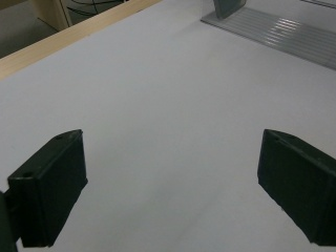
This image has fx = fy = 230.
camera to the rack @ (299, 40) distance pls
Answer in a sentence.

The picture puts the rack @ (299, 40) at a depth of 0.359 m.

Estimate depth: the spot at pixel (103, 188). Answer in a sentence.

From where the picture was taken, the spot at pixel (103, 188) is about 0.213 m away.

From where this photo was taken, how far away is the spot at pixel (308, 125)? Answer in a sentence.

Looking through the camera, the spot at pixel (308, 125) is about 0.260 m away.

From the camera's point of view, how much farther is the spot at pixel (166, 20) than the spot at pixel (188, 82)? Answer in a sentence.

The extra depth of the spot at pixel (166, 20) over the spot at pixel (188, 82) is 0.107 m.

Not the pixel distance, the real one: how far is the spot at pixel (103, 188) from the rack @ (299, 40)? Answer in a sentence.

Measured point to point, the spot at pixel (103, 188) and the rack @ (299, 40) are 0.355 m apart.

